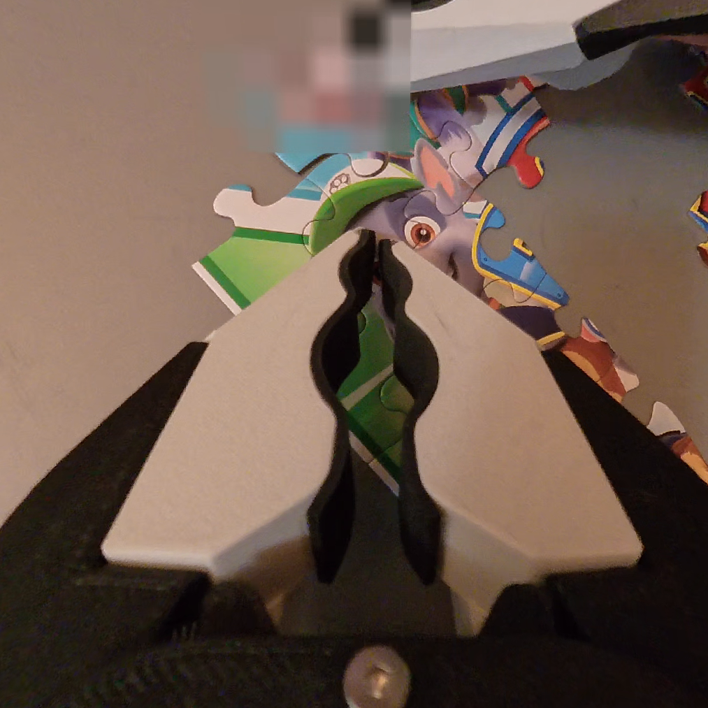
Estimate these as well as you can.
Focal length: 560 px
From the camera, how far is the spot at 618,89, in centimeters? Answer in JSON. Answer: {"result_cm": 18.1}
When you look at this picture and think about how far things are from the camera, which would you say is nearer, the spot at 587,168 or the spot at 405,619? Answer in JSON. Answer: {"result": "spot at 405,619"}
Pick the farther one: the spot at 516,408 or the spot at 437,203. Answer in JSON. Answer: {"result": "spot at 437,203"}
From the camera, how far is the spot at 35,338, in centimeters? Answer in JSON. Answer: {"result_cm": 13.2}
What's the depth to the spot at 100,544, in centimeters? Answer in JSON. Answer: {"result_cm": 7.0}
